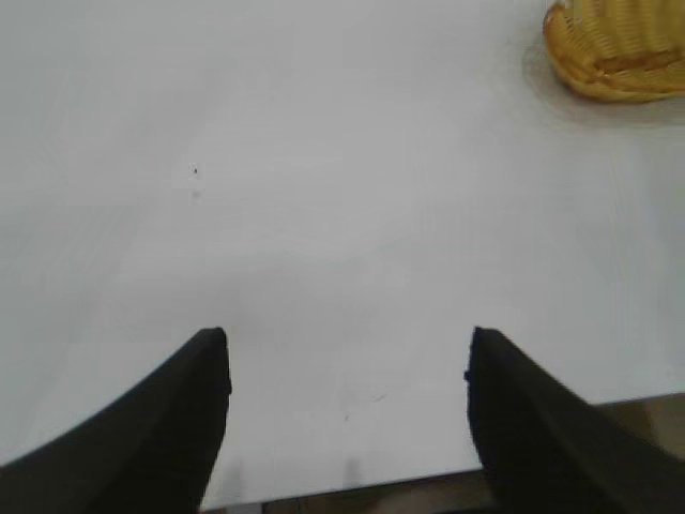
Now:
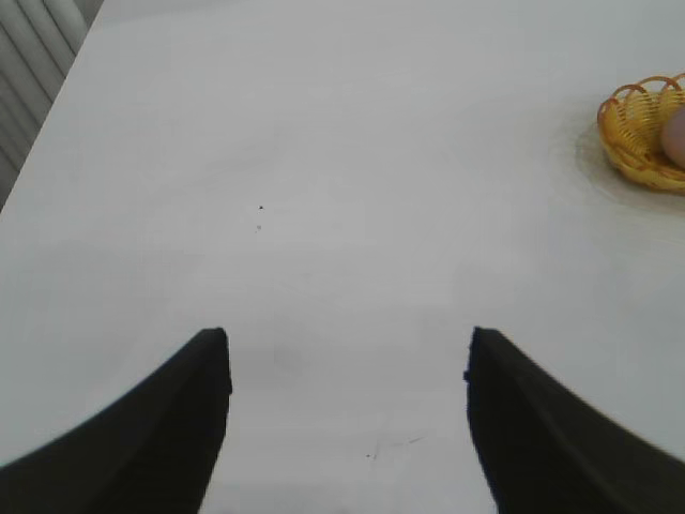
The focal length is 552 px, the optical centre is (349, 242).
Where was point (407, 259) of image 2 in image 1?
[358, 206]
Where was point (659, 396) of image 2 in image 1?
[620, 316]
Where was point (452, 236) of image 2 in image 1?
[402, 175]
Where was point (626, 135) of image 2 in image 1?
[574, 43]
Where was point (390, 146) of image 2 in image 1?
[327, 82]
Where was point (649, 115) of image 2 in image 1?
[596, 18]
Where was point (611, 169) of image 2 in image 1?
[559, 84]
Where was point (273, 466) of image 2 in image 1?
[244, 440]
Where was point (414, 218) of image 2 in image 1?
[361, 161]
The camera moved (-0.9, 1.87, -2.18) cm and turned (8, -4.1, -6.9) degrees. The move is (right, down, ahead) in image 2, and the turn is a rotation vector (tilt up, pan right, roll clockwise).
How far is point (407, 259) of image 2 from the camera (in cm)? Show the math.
Same point in image 1: (358, 206)
Lens distortion: small
Corrected for the turn = (358, 206) rotated by (-8, 4.1, 6.9) degrees = (397, 287)
Parallax in y = 287 - 259 = 28 px
Pixels from centre = 287 - 242 = 45 px
Depth = (focal length · move down - pixels from centre · move ahead) / parallax = (552 · 1.87 - 45 · (-2.18)) / 28 = (1032.24 - (-98.1)) / 28 = 1130.34 / 28 = 40.4 cm
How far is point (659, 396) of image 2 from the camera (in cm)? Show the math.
Same point in image 1: (620, 316)
Lens distortion: small
Corrected for the turn = (620, 316) rotated by (-8, 4.1, 6.9) degrees = (665, 438)
Parallax in y = 438 - 396 = 42 px
Pixels from centre = 438 - 242 = 196 px
Depth = (focal length · move down - pixels from centre · move ahead) / parallax = (552 · 1.87 - 196 · (-2.18)) / 42 = (1032.24 - (-427.28)) / 42 = 1459.52 / 42 = 34.8 cm
